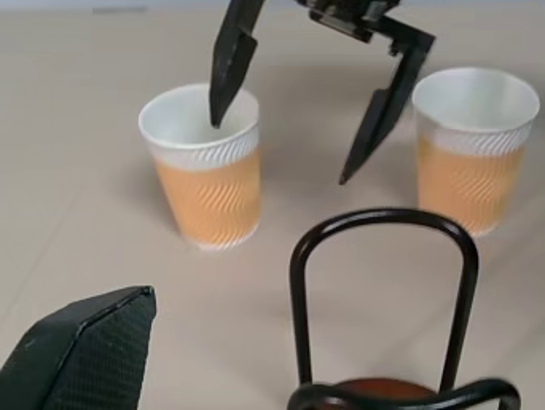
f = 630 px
Q1. Give the 3D distance separating the spot at 539,313 and the spot at 260,228. Report lengths in cm. Roughly is fine. Leave out the unit.
A1. 18

Q2. Work out how far the spot at 260,228 is from the camera's viewpoint. Report lengths in cm. Roughly is fine. Leave out the unit.
A2. 41

Q3. How far are the spot at 32,297 and the spot at 176,128 from each other? Report lengths in cm. Roughly is fine. Leave out the unit.
A3. 13

Q4. From the camera's viewpoint, is the spot at 539,313 closer in than the spot at 427,206?
A4. yes

Q5. Please report the distance between the lens and the spot at 176,128. Report lengths in cm. Roughly is fine. Leave out the unit.
A5. 40

Q6. Is the spot at 32,297 farther from the camera than the spot at 332,393, or is it the other way around?
A6. spot at 32,297

Q7. At what distance from the camera does the spot at 332,224 appear? Report lengths in cm. Roughly is fine. Leave out the unit.
A7. 22

Q8. Now find how far the spot at 427,206 is from the spot at 332,393. Report lengths in cm. Roughly is fine. Leave out the unit.
A8. 25

